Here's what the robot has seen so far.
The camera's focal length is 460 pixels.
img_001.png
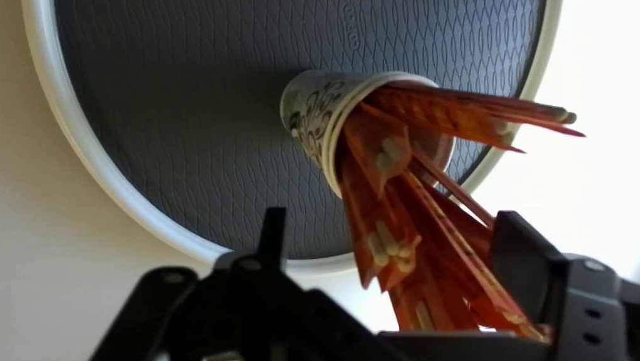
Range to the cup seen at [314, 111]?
29.7 centimeters.
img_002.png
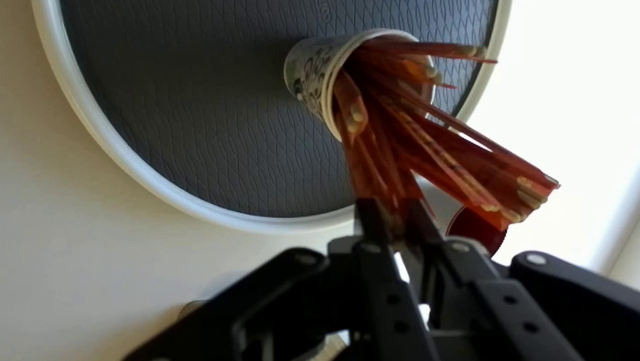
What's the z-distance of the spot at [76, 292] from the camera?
42.5 centimeters.
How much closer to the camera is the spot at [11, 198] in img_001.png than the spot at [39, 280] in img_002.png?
7.8 centimeters.
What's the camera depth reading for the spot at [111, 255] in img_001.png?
37.5 centimeters.
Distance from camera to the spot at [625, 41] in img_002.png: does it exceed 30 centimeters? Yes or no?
Yes.
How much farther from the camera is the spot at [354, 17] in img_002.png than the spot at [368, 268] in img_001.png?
26.5 centimeters.
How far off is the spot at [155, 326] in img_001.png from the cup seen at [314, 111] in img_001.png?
21.9 centimeters.
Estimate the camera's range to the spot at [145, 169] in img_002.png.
39.1 centimeters.
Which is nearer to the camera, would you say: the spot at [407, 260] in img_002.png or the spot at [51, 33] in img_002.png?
The spot at [407, 260] in img_002.png.
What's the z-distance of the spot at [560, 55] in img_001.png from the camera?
50.7 centimeters.
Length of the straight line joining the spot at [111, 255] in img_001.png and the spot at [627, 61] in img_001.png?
60.5 centimeters.
